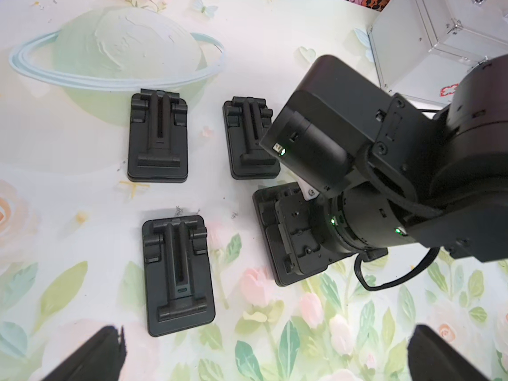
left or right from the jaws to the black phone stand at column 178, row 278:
left
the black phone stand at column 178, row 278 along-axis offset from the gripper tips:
17cm
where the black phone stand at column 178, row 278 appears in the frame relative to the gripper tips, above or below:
above
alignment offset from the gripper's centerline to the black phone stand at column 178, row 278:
left: 10cm, down: 15cm
